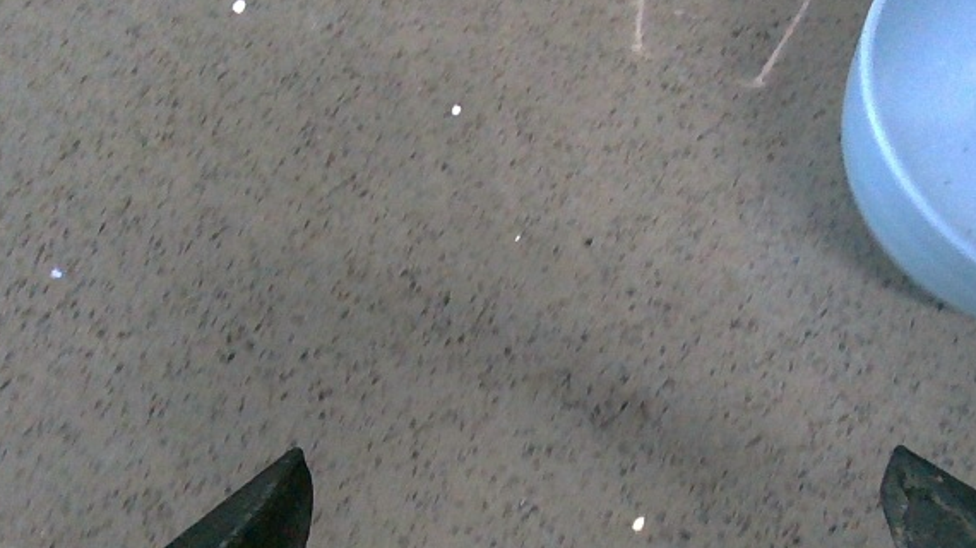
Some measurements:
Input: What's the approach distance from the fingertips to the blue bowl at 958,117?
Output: about 6.7 inches
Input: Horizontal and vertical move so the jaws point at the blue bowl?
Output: right: 5.7 inches / up: 0.5 inches
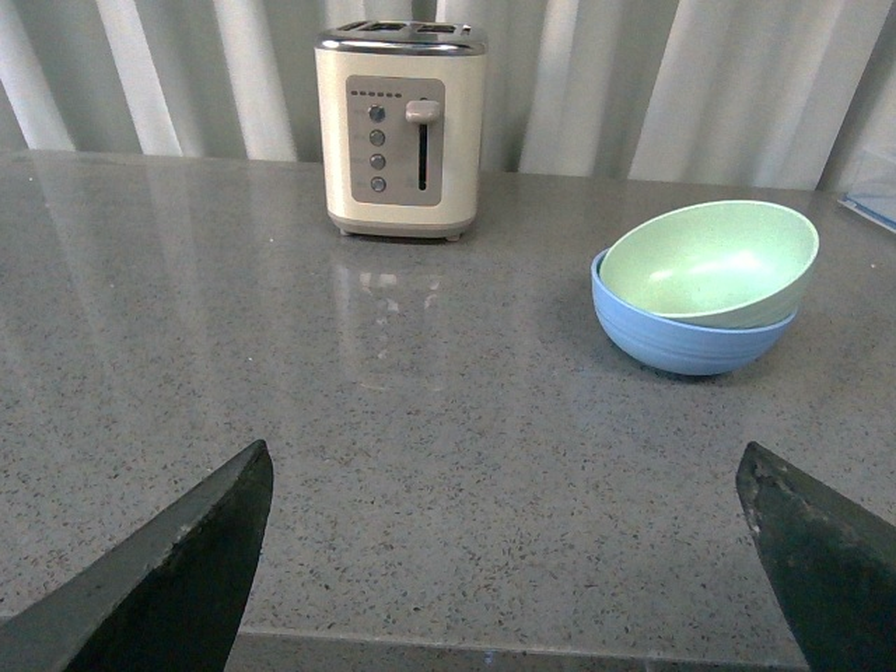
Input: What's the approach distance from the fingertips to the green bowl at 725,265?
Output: about 12.4 inches
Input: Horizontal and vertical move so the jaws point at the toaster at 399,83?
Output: left: 1.9 inches / up: 1.0 inches
